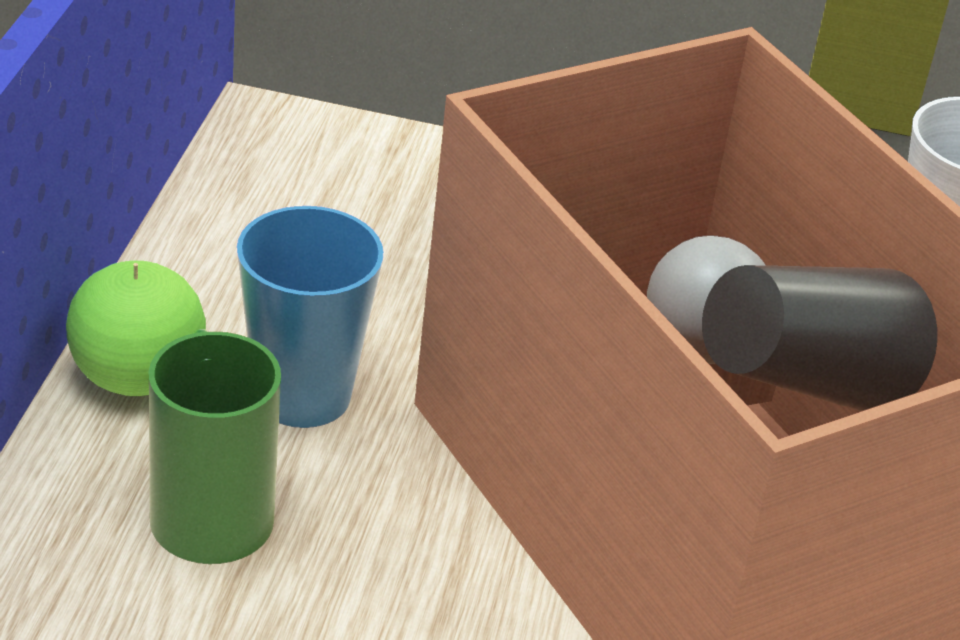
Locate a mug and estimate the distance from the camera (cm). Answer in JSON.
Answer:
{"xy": [213, 453], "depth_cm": 103.9}

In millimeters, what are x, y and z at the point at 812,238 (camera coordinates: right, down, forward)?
(189, -46, 1143)

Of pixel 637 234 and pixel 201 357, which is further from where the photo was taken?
pixel 637 234

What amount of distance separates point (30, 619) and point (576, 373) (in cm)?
31.2

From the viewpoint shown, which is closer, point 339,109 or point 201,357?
point 201,357

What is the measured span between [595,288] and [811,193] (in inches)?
8.26

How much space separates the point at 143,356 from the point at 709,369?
1.225 ft

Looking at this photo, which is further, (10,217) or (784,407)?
(784,407)

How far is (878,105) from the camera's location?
3.040m

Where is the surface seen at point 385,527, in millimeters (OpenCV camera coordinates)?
(-53, 116, 1125)

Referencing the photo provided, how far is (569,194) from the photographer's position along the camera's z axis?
1154 millimetres

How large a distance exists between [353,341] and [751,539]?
31.9cm

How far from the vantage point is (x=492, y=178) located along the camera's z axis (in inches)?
41.17

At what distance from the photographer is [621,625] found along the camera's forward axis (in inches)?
41.03

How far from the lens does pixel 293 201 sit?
135.3cm

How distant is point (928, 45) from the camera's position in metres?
2.962

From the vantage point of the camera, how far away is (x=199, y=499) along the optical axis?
1060 mm

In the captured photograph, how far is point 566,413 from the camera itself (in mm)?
1038
